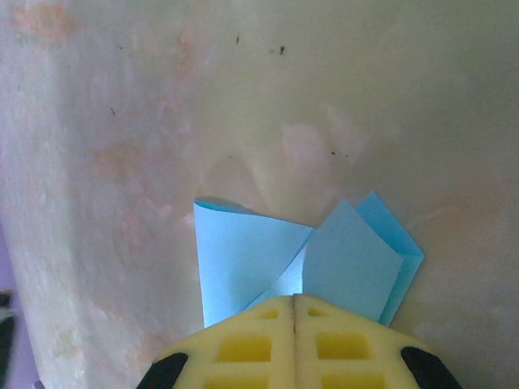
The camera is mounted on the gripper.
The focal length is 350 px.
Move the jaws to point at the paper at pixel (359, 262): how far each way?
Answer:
right: 1.4 cm; up: 2.2 cm
